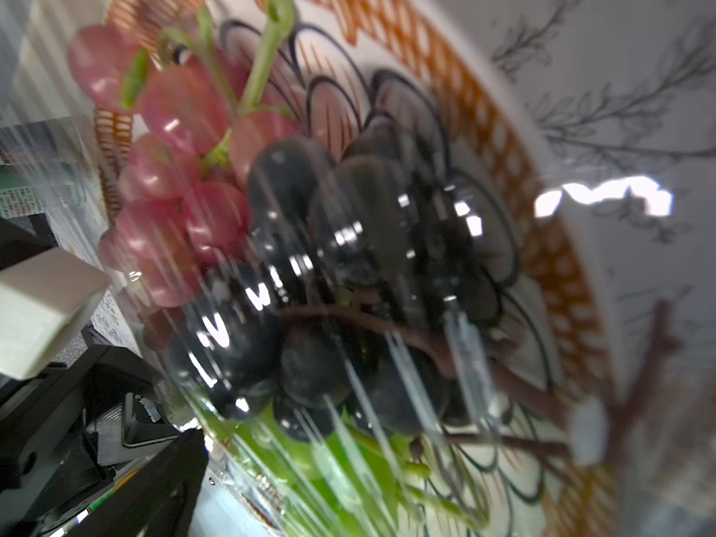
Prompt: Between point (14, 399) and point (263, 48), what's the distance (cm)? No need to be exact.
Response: 17 cm

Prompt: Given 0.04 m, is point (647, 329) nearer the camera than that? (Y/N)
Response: N

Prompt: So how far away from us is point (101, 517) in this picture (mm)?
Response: 60 mm

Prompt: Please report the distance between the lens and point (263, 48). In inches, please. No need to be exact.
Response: 3 in

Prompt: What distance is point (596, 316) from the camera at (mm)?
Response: 74 mm

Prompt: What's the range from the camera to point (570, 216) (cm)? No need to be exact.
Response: 7 cm

